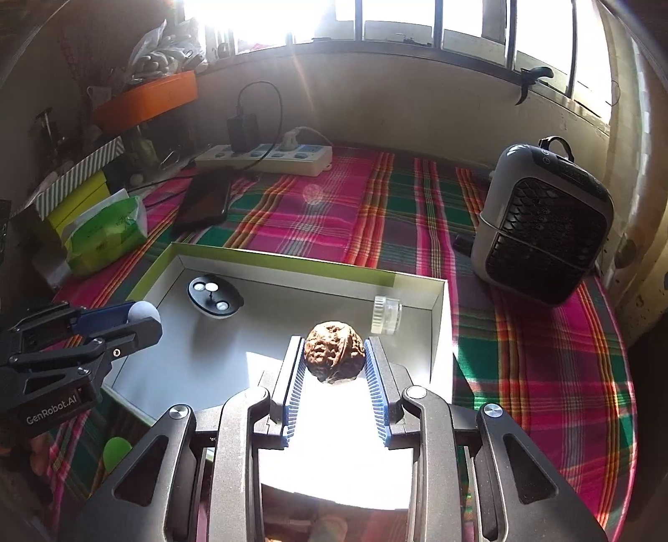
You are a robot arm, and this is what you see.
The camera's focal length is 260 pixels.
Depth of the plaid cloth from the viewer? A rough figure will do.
0.27 m.
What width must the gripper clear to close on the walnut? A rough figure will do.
0.03 m.
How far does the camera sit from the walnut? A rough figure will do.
0.11 m.
